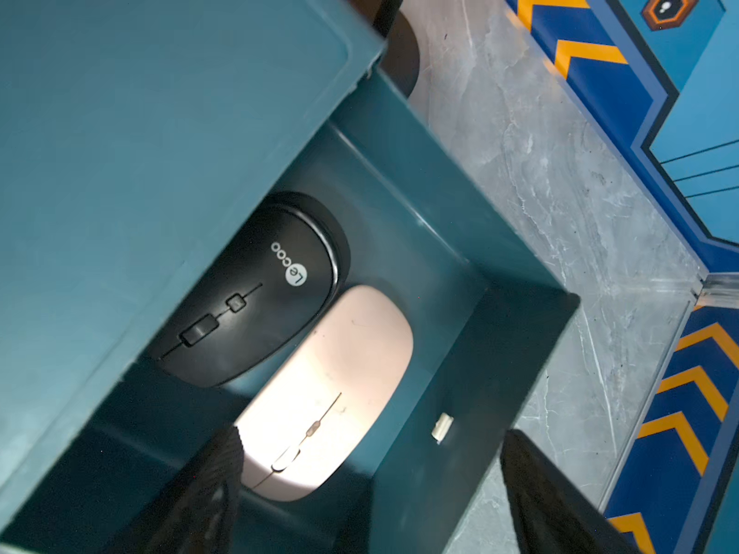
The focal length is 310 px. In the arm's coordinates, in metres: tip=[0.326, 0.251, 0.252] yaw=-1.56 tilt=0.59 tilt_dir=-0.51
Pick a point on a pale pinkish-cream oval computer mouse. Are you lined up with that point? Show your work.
Pale pinkish-cream oval computer mouse: pixel (323, 399)
Where the gripper would land: (346, 380)
Error right in the image ≈ -0.012 m
Error up in the image ≈ -0.007 m
Image right, in the arm's axes = (cos(yaw), sin(yaw)) = (cos(-1.56), sin(-1.56)) = (0.011, -1.000)
Image up, in the arm's axes = (-sin(yaw), cos(yaw)) = (1.000, 0.011)
Move = error right × image right + error up × image up = -0.012 × (0.011, -1.000) + (-0.007) × (1.000, 0.011) = (-0.007, 0.012) m
New position = tip + move = (0.326, 0.251) + (-0.007, 0.012) = (0.319, 0.263) m
Length of the move = √((-0.007)² + 0.012²) = 0.014 m
Lined up (within 0.02 m)? 0.014 < 0.02, so yes
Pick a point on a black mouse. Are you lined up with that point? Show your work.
Black mouse: pixel (268, 287)
Where the gripper would land: (346, 380)
Error right in the image ≈ -0.039 m
Error up in the image ≈ 0.045 m
Image right, in the arm's axes = (cos(yaw), sin(yaw)) = (cos(-1.56), sin(-1.56)) = (0.011, -1.000)
Image up, in the arm's axes = (-sin(yaw), cos(yaw)) = (1.000, 0.011)
Move = error right × image right + error up × image up = -0.039 × (0.011, -1.000) + 0.045 × (1.000, 0.011) = (0.045, 0.039) m
New position = tip + move = (0.326, 0.251) + (0.045, 0.039) = (0.371, 0.290) m
Length of the move = √(0.045² + 0.039²) = 0.060 m
Lined up (within 0.02 m)? 0.060 ≥ 0.02, so no
